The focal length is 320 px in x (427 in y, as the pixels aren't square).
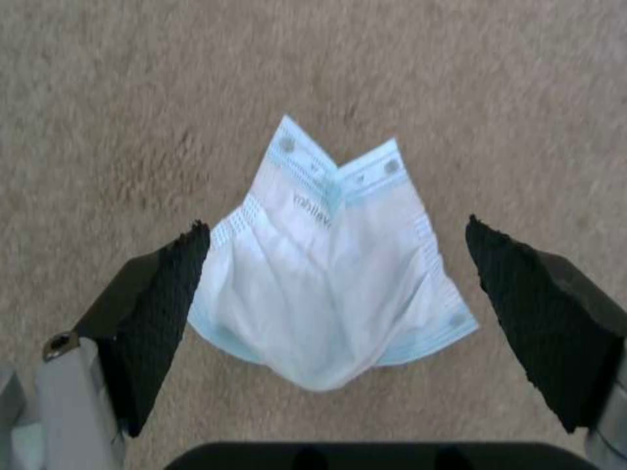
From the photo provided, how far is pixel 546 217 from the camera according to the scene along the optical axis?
0.156m

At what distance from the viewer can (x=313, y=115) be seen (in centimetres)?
15.8

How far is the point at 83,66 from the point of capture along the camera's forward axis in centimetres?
16.0

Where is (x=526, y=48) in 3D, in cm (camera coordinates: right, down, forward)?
(10.8, -7.1, 16.3)

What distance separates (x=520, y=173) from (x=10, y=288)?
0.250 m

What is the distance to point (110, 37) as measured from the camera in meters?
0.161

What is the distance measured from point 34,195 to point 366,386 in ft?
0.572

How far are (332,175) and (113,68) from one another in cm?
11.8

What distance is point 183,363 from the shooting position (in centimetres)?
14.9

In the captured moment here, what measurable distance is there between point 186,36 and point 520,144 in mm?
173

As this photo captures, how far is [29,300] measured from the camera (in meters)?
0.150

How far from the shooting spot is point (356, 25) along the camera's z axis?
163 millimetres

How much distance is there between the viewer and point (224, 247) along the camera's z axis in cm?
14.5

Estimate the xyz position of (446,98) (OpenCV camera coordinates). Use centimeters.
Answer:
(6.6, -5.1, 16.1)

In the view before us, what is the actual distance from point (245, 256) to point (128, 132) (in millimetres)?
77

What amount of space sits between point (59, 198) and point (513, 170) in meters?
0.223

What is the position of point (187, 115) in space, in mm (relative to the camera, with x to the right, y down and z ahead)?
(-64, -44, 158)

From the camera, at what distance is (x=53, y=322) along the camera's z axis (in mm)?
149
